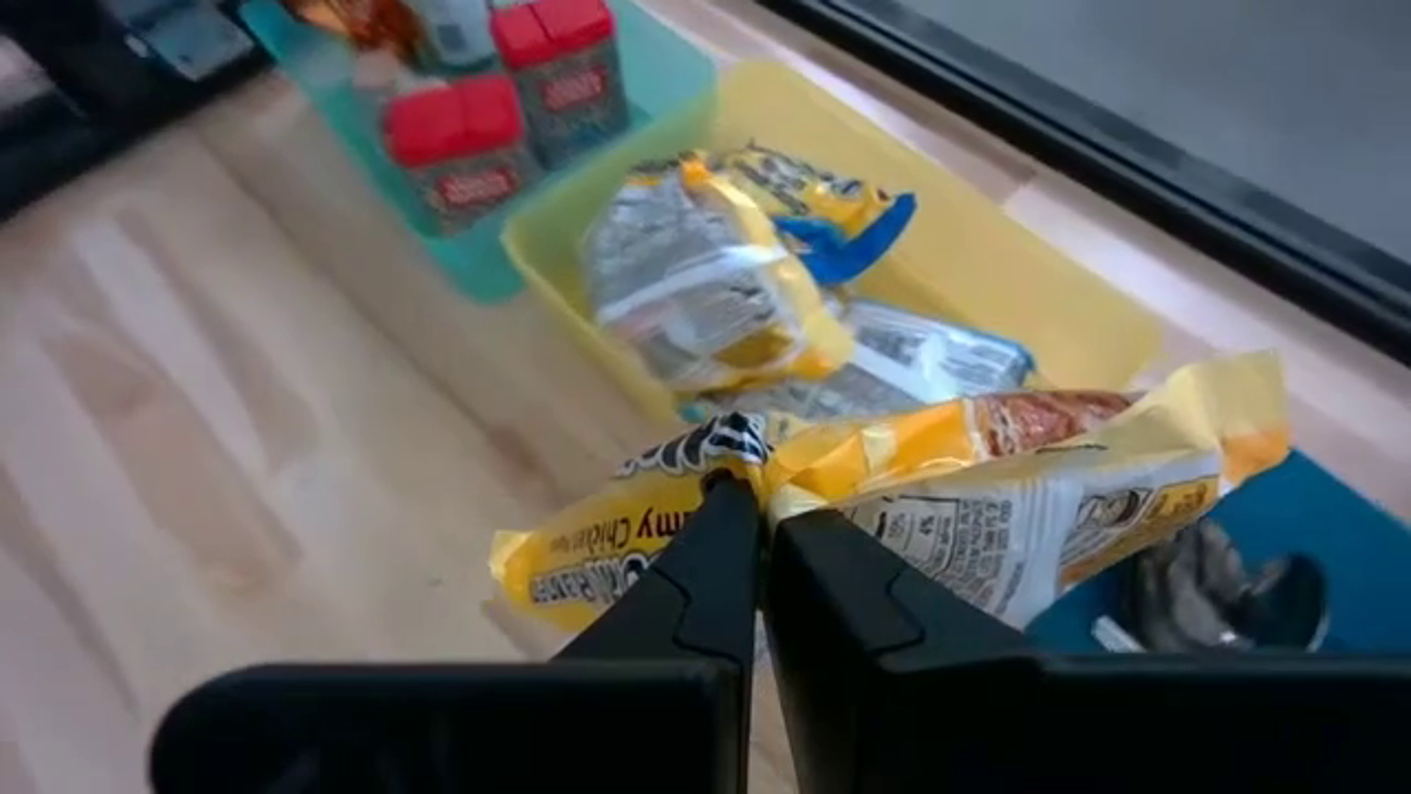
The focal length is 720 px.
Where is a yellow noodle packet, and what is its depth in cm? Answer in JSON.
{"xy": [1017, 486], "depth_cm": 10.8}
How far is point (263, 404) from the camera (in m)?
0.382
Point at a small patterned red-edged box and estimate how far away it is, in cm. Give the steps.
Pixel: (453, 124)
Opposite edges: (405, 171), (526, 135)
Size in pixels = sqrt((526 - 405)**2 + (171 - 135)**2) = 126 px
Physical size ~ 6.2 cm
Distance from the camera = focal length * physical size / size in pixels = 720 * 6.2 / 126 = 35.4 cm
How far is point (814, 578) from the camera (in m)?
0.076
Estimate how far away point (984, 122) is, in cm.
45.1
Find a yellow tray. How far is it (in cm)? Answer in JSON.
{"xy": [966, 272], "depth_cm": 37.6}
